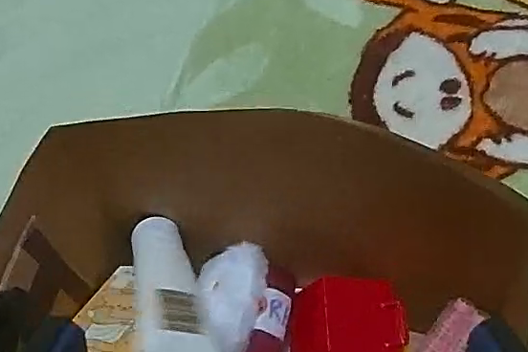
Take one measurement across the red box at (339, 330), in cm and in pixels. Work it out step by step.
Real span ≈ 6.0 cm
Edge pixels: (289, 330), (407, 330)
Apparent span = 407 − 289 = 118 px
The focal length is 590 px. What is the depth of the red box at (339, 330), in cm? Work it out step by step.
Distance = focal length × real span ÷ apparent span = 590 × 6.0 ÷ 118 = 30.0 cm
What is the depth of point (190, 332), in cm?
25.6
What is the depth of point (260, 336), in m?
0.276
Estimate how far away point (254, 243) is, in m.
0.301
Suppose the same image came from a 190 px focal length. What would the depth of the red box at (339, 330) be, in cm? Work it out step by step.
Distance = focal length × real span ÷ apparent span = 190 × 6.0 ÷ 118 = 9.7 cm
